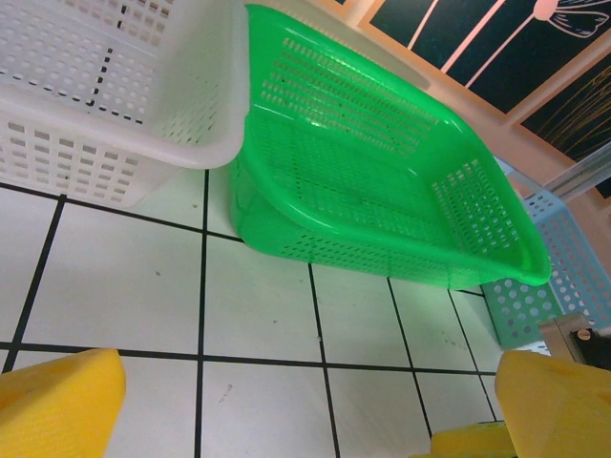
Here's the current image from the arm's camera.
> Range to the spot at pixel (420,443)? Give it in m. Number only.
0.304
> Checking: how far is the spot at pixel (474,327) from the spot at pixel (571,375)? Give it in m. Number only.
0.395
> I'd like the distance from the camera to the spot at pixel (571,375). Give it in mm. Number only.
76
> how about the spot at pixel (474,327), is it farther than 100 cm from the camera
Nope.
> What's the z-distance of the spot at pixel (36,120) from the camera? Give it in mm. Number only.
160
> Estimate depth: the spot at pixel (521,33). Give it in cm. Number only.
51.6
